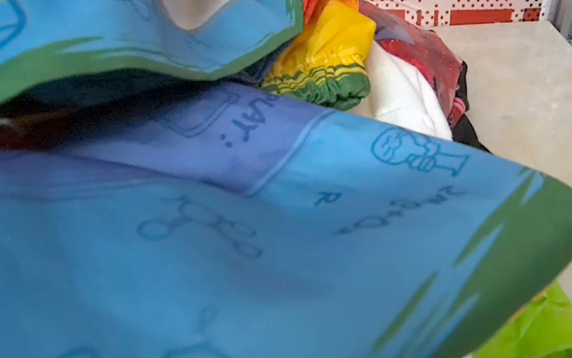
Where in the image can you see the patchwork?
(125,308)

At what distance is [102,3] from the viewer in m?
0.110

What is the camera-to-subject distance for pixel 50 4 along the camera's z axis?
106 millimetres

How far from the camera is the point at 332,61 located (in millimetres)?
185

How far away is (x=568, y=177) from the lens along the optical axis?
0.286m

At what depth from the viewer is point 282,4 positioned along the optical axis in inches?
8.02

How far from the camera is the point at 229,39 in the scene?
0.161 meters

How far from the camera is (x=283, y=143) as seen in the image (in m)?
0.117
